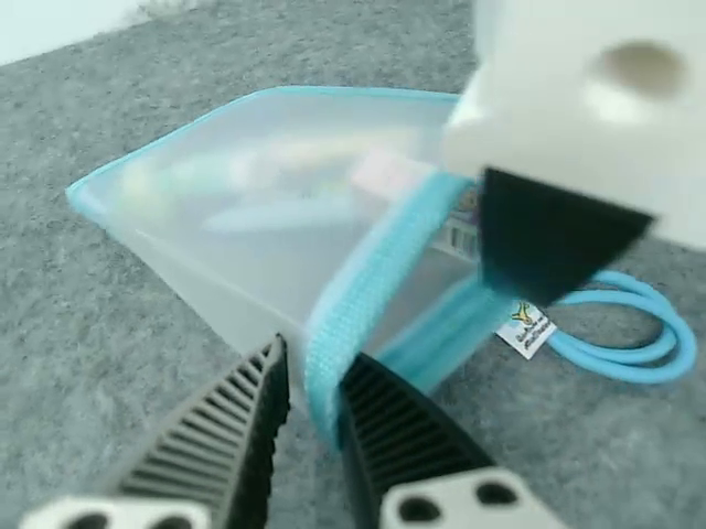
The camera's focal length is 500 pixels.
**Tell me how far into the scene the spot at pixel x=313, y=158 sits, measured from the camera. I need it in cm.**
23.8 cm

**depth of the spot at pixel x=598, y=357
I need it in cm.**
19.1 cm

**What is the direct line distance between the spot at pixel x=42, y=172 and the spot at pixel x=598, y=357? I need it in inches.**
11.4 in

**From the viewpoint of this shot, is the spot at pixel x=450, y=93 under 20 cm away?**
no

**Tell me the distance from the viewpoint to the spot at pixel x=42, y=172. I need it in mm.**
273 mm

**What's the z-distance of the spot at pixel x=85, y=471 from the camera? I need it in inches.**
7.1 in

